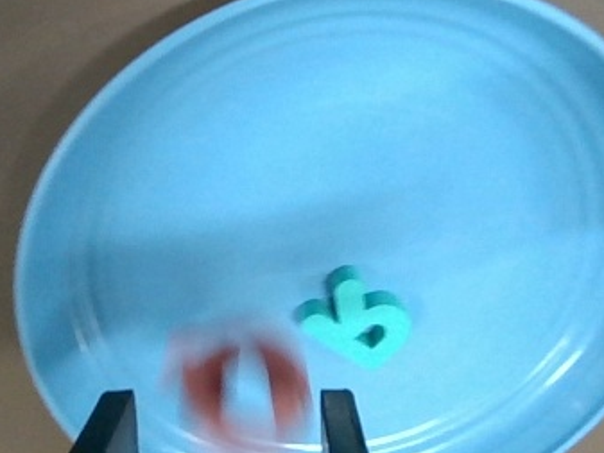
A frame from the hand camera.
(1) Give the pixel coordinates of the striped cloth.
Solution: Not visible
(2) Estimate depth: the blurred red letter. In cm, please. Just the number.
Solution: 23.9
(3) Could you tell me how far apart the surface at <538, 94> and the surface at <203, 192> really are (cm)? Just the number.
Solution: 10.0
(4) How far away from the viewer does the surface at <85, 94> sit (cm)? Just the number.
Solution: 18.8
